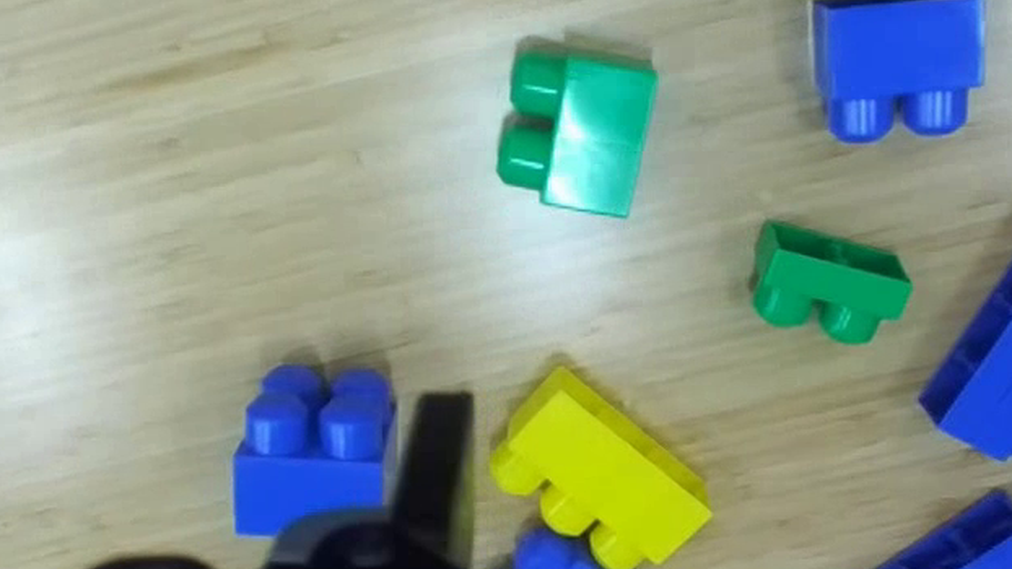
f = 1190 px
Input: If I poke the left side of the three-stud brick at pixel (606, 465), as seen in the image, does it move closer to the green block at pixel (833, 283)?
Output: Yes
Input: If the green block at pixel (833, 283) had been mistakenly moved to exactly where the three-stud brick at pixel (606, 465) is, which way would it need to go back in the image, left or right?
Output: Right
